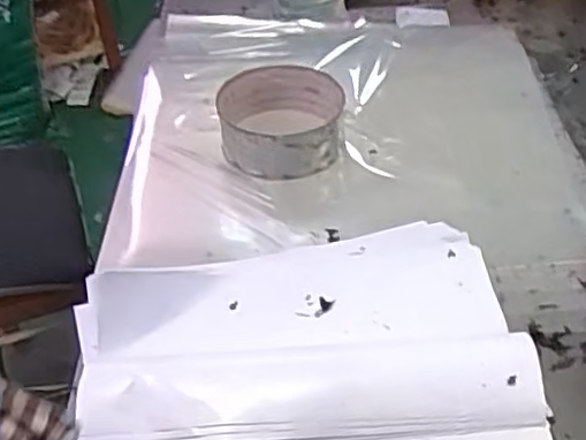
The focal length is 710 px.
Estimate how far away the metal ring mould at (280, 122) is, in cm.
117.9
